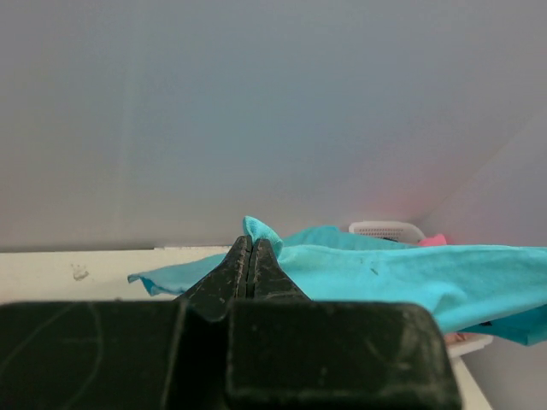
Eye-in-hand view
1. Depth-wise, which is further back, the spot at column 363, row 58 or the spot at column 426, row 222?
the spot at column 426, row 222
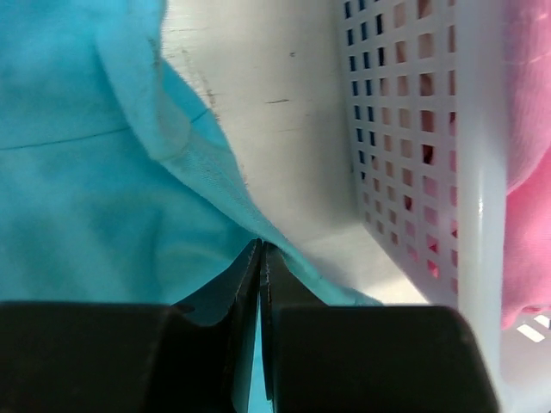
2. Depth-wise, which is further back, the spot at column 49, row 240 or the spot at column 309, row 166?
the spot at column 309, row 166
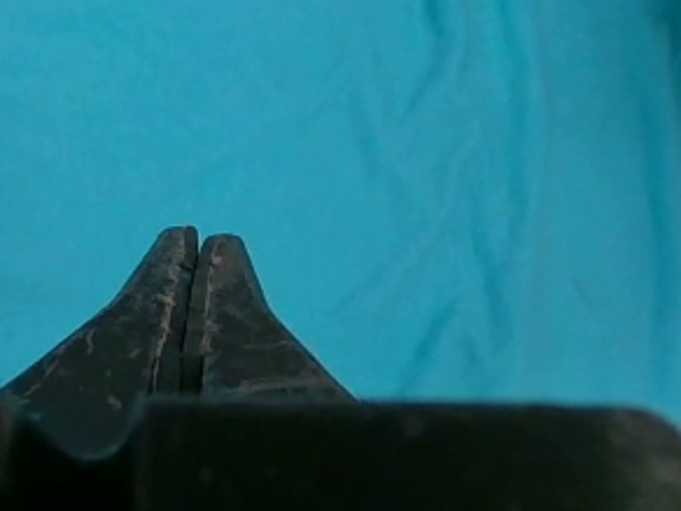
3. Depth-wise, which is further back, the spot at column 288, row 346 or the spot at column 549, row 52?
the spot at column 549, row 52
